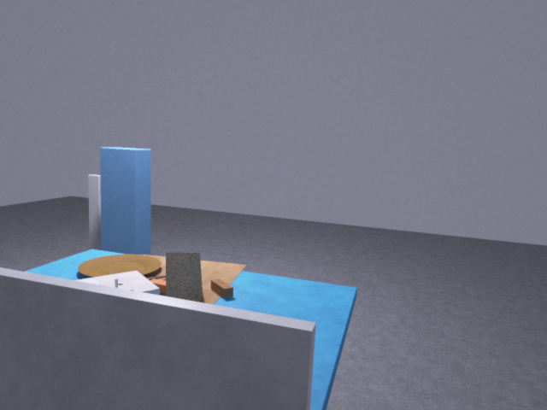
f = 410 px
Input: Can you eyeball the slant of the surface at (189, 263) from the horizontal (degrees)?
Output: 90°
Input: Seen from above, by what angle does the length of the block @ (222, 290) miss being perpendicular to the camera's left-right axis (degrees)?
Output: 35°
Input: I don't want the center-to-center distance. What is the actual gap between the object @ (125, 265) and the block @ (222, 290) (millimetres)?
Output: 187 mm
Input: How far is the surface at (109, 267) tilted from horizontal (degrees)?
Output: 1°
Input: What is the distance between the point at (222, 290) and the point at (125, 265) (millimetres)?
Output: 374 mm
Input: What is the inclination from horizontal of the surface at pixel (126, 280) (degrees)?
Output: 0°
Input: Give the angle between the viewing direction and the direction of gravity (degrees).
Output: 81°
